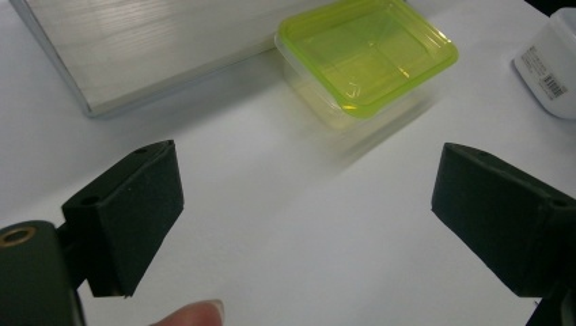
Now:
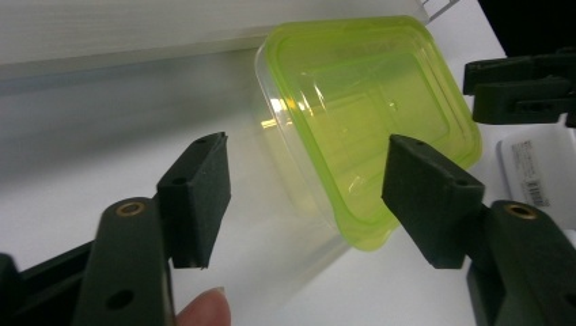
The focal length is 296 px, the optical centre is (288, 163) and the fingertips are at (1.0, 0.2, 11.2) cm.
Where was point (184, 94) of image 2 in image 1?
[243, 80]
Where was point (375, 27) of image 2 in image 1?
[351, 4]
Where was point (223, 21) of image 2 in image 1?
[256, 34]
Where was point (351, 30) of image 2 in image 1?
[333, 10]
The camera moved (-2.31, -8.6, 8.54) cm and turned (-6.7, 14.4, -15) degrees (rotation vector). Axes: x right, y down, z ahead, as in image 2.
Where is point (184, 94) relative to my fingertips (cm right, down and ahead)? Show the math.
Same point in image 1: (243, 80)
Lens distortion: small
Without the rotation = (243, 80) rotated by (6.7, -14.4, 15) degrees = (190, 14)
Disparity in y = 14 - 94 = -80 px
Pixels from centre = 14 - 163 = -149 px
Depth = (focal length × move down - pixels from centre × move ahead) / disparity = (296 × (-8.6) - (-149) × 8.54) / (-80) = (-2545.6 - (-1272.46)) / (-80) = -1273.14 / (-80) = 15.9 cm
Right of the camera = (x - centre x) × depth / focal length = (184 - 288) × 15.9 / 296 = -5.6 cm
Down from the camera = (y - centre y) × depth / focal length = (94 - 163) × 15.9 / 296 = -3.7 cm
Offset = (right, down, depth) - fingertips = (-5.6, -3.7, 15.9) - (1.0, 0.2, 11.2) = (-6.6, -3.9, 4.7) cm
Between the fingers? no
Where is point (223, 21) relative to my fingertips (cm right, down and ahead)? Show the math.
Same point in image 1: (256, 34)
Lens distortion: small
Without the rotation = (256, 34) rotated by (6.7, -14.4, 15) degrees = (218, -32)
Disparity in y = -32 - 21 = -53 px
Pixels from centre = -32 - 163 = -195 px
Depth = (focal length × move down - pixels from centre × move ahead) / disparity = (296 × (-8.6) - (-195) × 8.54) / (-53) = (-2545.6 - (-1665.3)) / (-53) = -880.3 / (-53) = 16.6 cm
Right of the camera = (x - centre x) × depth / focal length = (223 - 288) × 16.6 / 296 = -3.6 cm
Down from the camera = (y - centre y) × depth / focal length = (21 - 163) × 16.6 / 296 = -8.0 cm
Offset = (right, down, depth) - fingertips = (-3.6, -8.0, 16.6) - (1.0, 0.2, 11.2) = (-4.6, -8.2, 5.4) cm
Between the fingers? no
